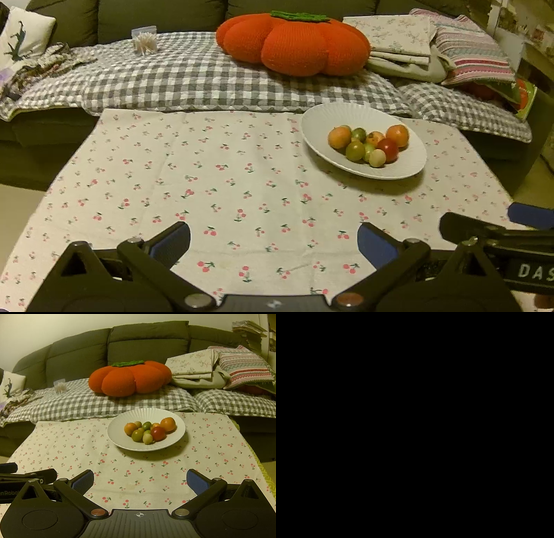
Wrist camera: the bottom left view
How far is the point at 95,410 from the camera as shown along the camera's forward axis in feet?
1.693

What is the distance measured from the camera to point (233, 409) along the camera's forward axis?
1.534 feet

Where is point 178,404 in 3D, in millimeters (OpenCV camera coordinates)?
(144, -79, 494)

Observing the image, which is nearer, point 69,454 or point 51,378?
point 69,454

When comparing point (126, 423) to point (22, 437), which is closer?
point (126, 423)

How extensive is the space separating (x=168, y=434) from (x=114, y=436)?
144mm

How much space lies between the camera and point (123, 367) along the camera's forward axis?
547 millimetres

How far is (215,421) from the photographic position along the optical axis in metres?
0.423

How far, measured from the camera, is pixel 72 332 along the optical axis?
100.1 centimetres

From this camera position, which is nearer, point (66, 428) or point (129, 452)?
point (129, 452)

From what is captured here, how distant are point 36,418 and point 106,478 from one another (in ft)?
1.634

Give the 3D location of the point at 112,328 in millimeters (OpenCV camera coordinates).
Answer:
(-212, -801, 962)

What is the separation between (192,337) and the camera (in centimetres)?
82.0

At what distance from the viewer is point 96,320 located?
0.954 meters

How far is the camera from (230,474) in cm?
25.3

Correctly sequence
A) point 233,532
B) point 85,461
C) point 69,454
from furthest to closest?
point 69,454
point 85,461
point 233,532

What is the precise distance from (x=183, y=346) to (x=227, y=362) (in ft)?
1.235

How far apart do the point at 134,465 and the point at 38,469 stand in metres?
0.273

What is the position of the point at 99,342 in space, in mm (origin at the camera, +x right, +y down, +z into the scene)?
(-290, -637, 919)

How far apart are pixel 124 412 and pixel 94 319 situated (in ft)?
3.430

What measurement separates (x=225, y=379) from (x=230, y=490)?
63.3cm

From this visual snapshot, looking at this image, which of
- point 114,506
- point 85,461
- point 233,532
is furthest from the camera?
point 85,461

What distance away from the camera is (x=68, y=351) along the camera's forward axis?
0.943 meters
